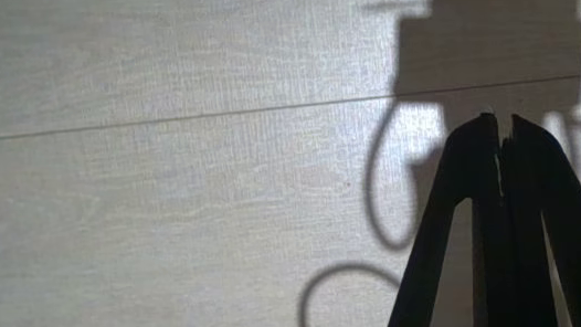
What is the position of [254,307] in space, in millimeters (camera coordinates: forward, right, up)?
(582, -26, -113)

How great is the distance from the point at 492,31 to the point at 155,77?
0.250 meters

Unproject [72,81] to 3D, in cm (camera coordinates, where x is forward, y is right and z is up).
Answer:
(57.9, -15.7, 6.1)

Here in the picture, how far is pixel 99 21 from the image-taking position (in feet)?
1.853

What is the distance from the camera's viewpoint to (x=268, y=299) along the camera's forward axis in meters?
0.578

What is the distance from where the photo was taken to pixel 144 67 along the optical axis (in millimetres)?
564

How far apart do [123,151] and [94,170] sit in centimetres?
2.8

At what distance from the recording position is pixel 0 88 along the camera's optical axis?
0.593 metres

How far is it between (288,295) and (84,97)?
0.699ft

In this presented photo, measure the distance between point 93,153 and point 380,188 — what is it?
219 millimetres

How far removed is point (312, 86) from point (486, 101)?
0.420ft

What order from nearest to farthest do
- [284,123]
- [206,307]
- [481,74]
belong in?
[481,74]
[284,123]
[206,307]

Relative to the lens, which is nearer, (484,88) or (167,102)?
(484,88)

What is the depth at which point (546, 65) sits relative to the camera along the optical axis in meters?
0.496

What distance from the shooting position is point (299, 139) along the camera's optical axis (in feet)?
1.795

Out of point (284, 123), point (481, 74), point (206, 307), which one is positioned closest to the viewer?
point (481, 74)

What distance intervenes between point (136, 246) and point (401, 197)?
21.1cm

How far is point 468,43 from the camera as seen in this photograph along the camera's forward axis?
50.6cm

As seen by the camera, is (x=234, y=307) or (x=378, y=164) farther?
(x=234, y=307)

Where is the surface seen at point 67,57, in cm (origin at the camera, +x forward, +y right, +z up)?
(57.6, -16.0, 7.8)

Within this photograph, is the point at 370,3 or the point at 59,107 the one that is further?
the point at 59,107

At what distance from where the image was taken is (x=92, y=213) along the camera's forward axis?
1.960ft

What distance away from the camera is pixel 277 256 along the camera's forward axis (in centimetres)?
56.9
